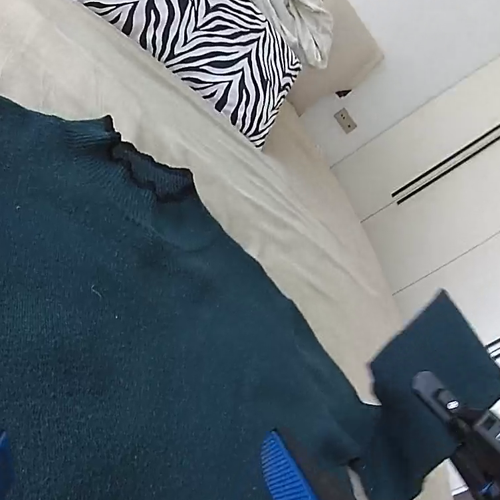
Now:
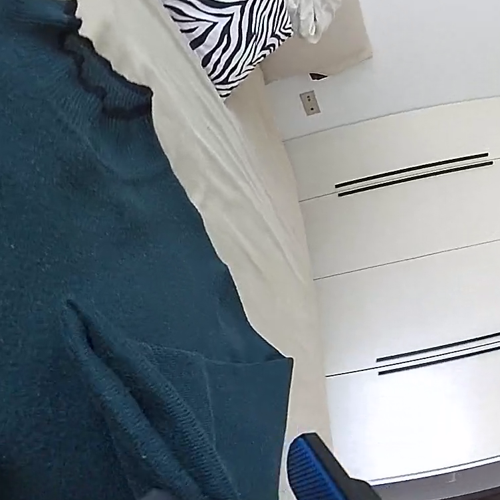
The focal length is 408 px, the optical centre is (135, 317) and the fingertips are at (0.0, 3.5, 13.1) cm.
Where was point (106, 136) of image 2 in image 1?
[165, 219]
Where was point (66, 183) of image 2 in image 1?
[144, 264]
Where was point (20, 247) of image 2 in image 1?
[122, 316]
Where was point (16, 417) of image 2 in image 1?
[141, 431]
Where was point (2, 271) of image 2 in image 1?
[114, 334]
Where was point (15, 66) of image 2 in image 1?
[83, 184]
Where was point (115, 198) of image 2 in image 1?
[184, 267]
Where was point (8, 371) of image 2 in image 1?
[130, 400]
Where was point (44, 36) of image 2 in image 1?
[96, 153]
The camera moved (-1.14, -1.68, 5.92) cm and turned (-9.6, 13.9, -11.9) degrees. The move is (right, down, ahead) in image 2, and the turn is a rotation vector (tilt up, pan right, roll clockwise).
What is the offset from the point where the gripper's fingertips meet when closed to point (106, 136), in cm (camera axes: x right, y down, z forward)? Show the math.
Match in image 1: (165, 219)
Lens distortion: too large to triangulate
Estimated depth ≈ 22.8 cm
Right of the camera ≈ -1.8 cm
Down from the camera ≈ -10.9 cm
From the fingertips = (right, down, depth) - fingertips = (-1.8, -10.9, 22.8) - (0.0, 3.5, 13.1) = (-1.8, -14.4, 9.7) cm
Would the fingertips close on that exact spot? no
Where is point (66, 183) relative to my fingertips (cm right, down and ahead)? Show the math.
Match in image 1: (144, 264)
Lens distortion: small
With the camera's turn undone = (144, 264) rotated by (9.6, -13.9, 11.9) degrees = (61, 183)
Parallax in x = 61 - 66 = -5 px, too small to triangulate
Estimated depth ≈ 18.2 cm
Right of the camera ≈ -3.2 cm
Down from the camera ≈ -6.3 cm
From the fingertips = (right, down, depth) - fingertips = (-3.2, -6.3, 18.2) - (0.0, 3.5, 13.1) = (-3.2, -9.8, 5.1) cm
Would the fingertips close on that exact spot? no
